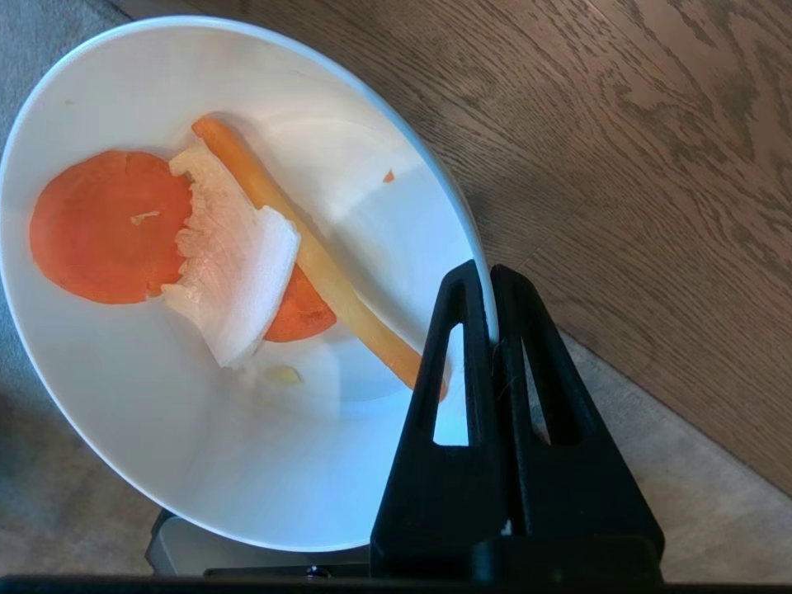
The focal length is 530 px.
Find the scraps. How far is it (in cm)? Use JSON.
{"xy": [187, 248], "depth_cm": 15.2}
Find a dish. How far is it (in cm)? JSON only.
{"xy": [162, 445], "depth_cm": 14.7}
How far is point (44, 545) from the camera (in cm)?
108.5
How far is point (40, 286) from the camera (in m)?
0.130
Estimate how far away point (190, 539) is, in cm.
59.6
